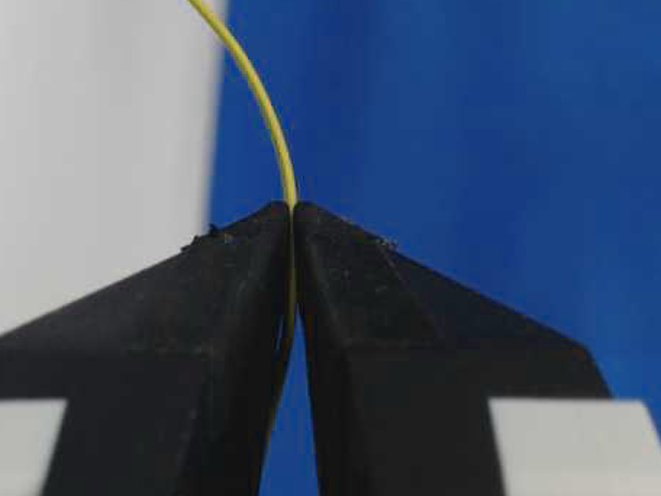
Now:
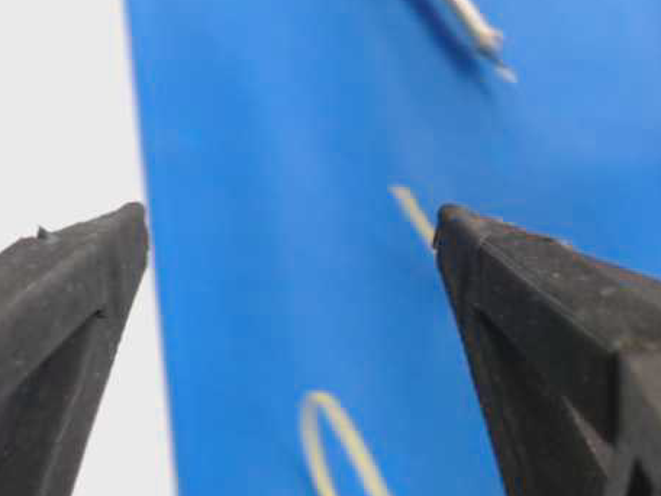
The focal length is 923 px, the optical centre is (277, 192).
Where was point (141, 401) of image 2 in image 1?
hidden
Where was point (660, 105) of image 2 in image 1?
out of view
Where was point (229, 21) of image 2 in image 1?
out of view
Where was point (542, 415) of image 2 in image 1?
on the gripper
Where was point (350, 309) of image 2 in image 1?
[452, 205]
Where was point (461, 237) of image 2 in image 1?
on the gripper
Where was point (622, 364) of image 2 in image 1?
on the gripper
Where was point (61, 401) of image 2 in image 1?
on the gripper
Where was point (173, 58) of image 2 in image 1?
out of view
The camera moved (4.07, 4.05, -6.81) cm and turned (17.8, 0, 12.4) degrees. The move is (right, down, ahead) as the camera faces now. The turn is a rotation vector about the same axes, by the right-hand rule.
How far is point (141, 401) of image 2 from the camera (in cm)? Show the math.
Same point in image 1: hidden, so can't triangulate
Depth by eye ≈ 35.2 cm
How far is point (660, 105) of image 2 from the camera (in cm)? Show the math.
Same point in image 1: out of view, so can't triangulate
Depth by eye ≈ 40.8 cm
